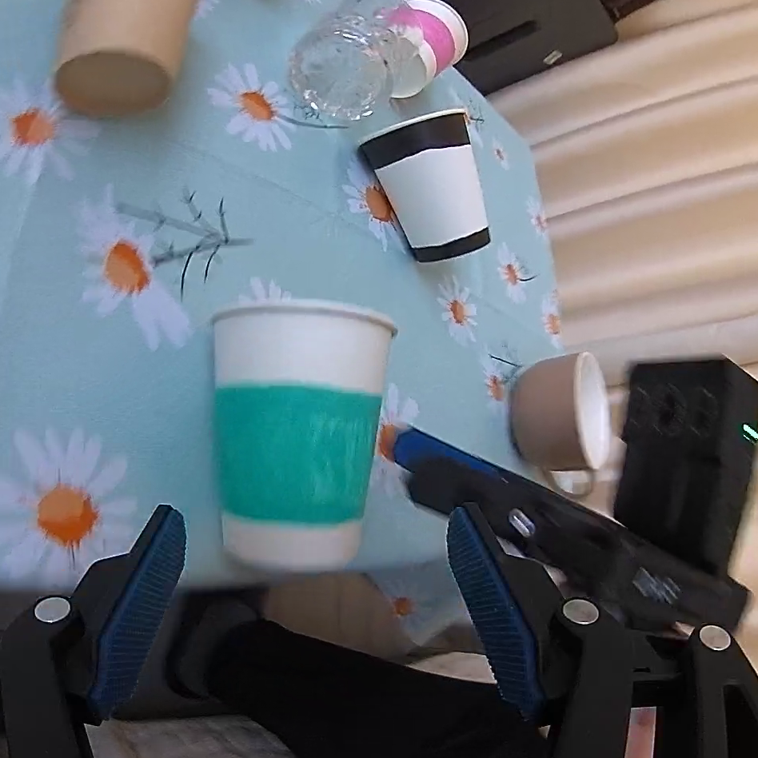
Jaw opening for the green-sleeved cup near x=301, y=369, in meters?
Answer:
0.06
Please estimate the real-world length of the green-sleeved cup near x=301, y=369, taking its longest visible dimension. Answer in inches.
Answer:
4
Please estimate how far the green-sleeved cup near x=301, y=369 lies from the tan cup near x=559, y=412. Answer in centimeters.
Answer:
27
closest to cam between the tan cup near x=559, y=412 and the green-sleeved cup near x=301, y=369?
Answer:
green-sleeved cup
